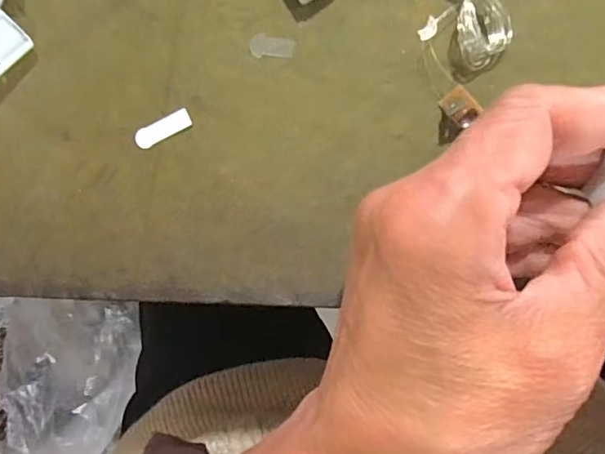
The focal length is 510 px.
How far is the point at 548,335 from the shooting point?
0.126m

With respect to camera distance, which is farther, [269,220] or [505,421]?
[269,220]

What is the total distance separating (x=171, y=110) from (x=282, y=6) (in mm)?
60

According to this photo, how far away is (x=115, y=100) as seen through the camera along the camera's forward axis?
19.9cm

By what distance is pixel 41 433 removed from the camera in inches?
25.04

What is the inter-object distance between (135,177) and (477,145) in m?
0.130

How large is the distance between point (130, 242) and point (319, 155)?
0.083 meters

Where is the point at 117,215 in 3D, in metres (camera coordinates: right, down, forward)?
(-0.074, -0.005, 0.199)

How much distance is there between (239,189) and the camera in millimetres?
197

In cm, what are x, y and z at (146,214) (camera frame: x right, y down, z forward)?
(-6.2, -0.5, 19.9)

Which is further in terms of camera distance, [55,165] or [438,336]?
[55,165]

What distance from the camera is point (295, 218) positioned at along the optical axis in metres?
0.197

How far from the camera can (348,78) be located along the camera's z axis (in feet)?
0.648

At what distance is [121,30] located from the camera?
19.8cm

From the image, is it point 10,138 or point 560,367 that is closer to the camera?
point 560,367

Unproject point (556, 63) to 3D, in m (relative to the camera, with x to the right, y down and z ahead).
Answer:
(0.093, -0.060, 0.193)

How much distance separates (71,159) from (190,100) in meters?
0.054

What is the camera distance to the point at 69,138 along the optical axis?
0.657ft

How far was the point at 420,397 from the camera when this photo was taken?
0.126 meters

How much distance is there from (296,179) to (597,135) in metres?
0.099

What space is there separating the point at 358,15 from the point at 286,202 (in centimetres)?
7.7
